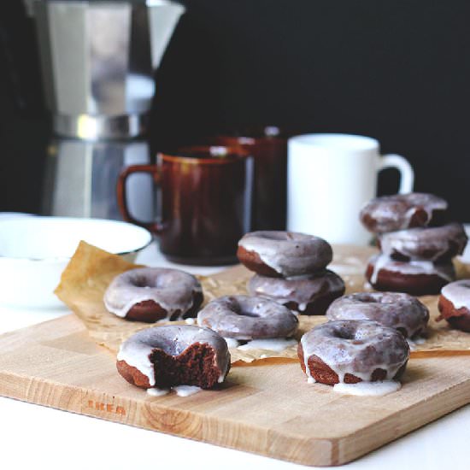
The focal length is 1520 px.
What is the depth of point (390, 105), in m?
1.45
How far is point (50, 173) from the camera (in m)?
1.40
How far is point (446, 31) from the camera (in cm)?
142.1
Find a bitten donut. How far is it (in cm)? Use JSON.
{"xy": [173, 357], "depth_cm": 97.8}
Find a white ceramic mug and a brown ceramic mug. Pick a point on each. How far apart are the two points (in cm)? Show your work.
White ceramic mug: pixel (336, 184), depth ≈ 133.2 cm
Brown ceramic mug: pixel (199, 202), depth ≈ 129.2 cm
Gap across the image ≈ 12.0 cm
Depth gap = 133.2 − 129.2 = 4.0 cm
Straight-line distance = √(gap across the image² + depth gap²) = √(12.0² + 4.0²) = 12.6 cm
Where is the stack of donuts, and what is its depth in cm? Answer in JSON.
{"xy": [290, 270], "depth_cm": 113.1}
